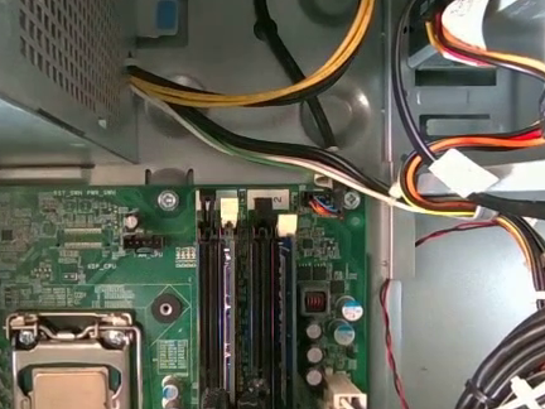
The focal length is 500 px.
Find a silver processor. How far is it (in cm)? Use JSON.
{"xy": [71, 408], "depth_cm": 19.5}
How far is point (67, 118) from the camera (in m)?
0.104
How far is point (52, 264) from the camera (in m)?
0.200
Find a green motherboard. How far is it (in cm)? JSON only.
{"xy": [71, 237], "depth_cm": 20.0}
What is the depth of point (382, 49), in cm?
20.4
